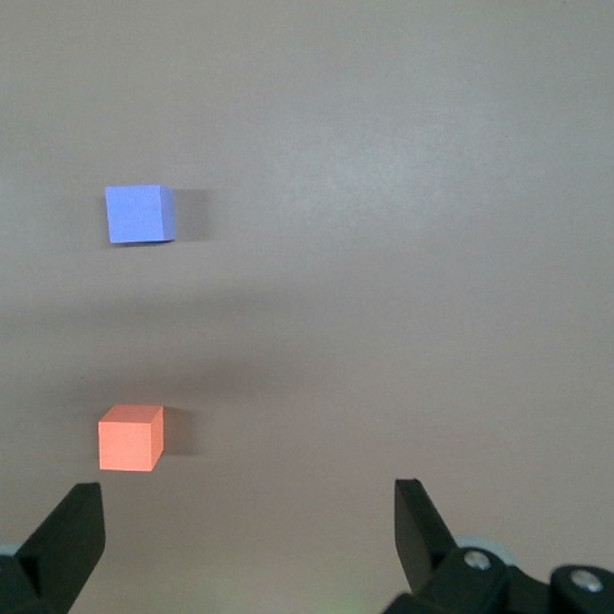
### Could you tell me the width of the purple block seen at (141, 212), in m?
around 0.08 m

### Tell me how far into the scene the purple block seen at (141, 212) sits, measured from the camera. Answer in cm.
around 53 cm

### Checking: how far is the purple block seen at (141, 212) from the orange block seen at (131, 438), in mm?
around 257 mm

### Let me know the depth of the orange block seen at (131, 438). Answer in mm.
around 573 mm

